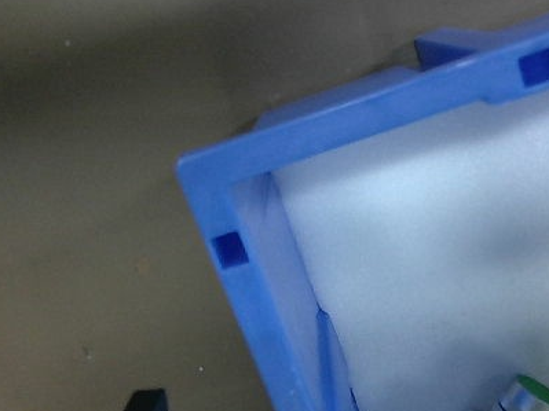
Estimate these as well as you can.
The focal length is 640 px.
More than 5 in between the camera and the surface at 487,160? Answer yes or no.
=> yes
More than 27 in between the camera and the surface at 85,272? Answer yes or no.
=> no
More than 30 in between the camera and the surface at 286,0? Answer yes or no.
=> no
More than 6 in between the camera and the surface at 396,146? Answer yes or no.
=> yes
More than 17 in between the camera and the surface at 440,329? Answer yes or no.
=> no
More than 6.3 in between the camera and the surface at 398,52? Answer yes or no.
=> yes
